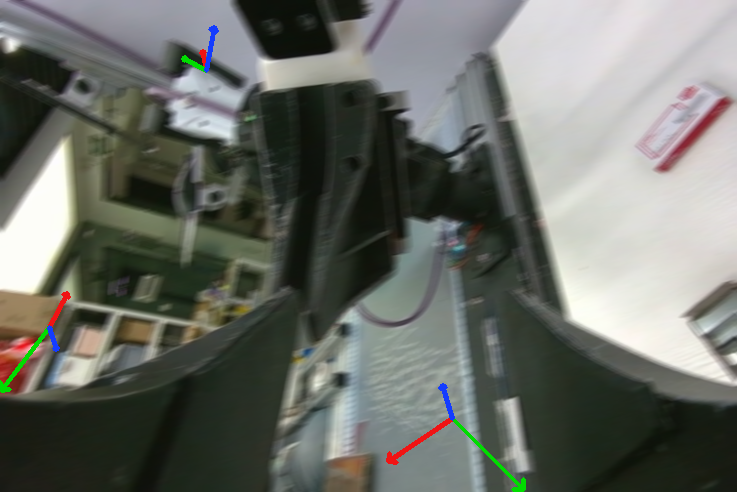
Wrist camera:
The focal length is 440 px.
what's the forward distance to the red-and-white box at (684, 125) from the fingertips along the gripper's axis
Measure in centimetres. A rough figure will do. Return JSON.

{"result_cm": 22}

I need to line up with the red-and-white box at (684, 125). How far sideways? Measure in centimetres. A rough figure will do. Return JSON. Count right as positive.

{"right_cm": 23}

